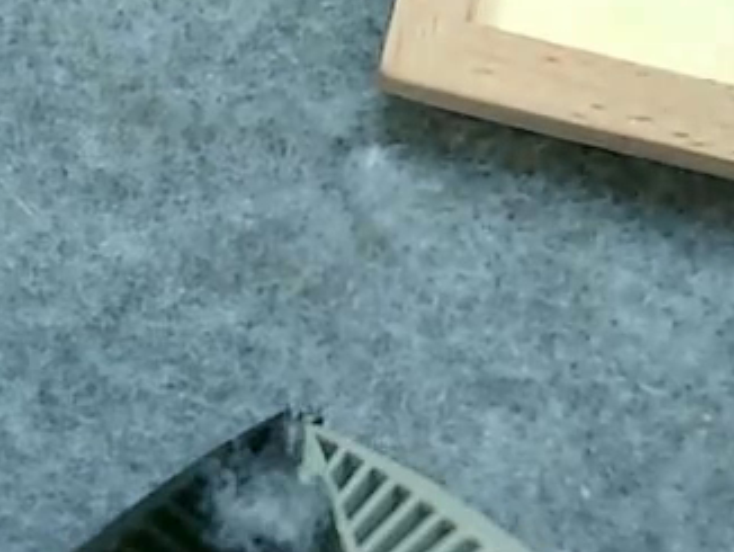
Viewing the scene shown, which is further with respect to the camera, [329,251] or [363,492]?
[329,251]

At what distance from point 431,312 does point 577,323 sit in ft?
0.062

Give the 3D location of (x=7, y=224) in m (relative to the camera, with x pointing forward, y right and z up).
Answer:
(0.135, -0.048, 0.007)

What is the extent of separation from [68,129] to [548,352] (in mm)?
70

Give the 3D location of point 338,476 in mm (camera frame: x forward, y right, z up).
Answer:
(115, -3, -23)

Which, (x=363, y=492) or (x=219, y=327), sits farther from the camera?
(x=219, y=327)

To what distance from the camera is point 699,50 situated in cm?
13.2

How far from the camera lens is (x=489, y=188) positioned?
5.28 inches

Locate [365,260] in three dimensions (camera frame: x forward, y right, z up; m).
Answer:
(0.134, 0.000, 0.002)

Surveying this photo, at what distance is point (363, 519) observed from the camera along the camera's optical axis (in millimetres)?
108

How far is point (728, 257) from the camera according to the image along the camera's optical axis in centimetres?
13.2

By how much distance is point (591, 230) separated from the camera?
0.133 meters

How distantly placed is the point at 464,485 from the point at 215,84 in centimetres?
6.2

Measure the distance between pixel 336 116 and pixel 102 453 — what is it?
0.054 metres

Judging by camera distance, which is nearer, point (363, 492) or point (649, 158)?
point (363, 492)

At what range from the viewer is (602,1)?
133 mm

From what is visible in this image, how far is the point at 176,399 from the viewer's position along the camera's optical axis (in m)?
0.133

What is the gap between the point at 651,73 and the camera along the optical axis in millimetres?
128

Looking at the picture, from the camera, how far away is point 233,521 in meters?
0.112

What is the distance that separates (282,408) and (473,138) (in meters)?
0.044
